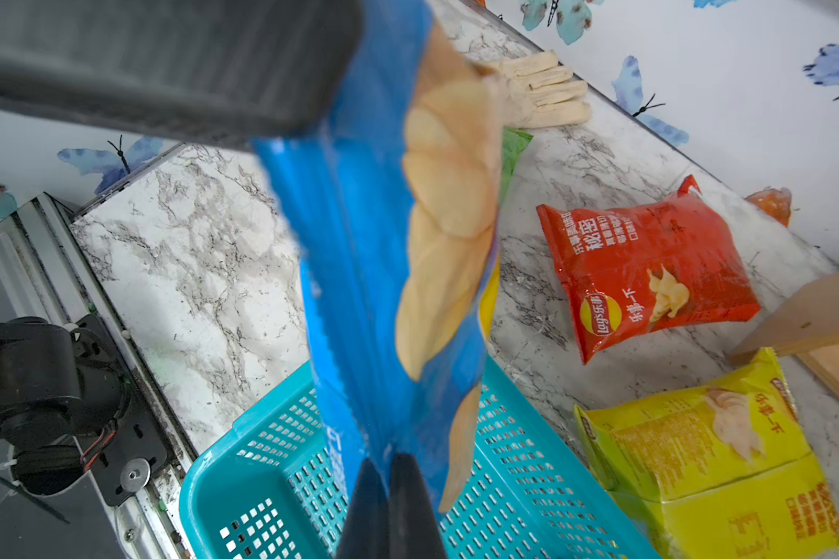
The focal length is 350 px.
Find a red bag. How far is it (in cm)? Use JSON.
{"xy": [650, 271], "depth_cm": 35.7}
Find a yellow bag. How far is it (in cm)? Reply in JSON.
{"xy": [703, 461], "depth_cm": 29.9}
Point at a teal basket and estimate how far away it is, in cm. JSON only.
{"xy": [531, 515], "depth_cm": 34.4}
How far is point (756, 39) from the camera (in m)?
0.395
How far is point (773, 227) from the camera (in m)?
0.451
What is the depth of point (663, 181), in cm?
47.8
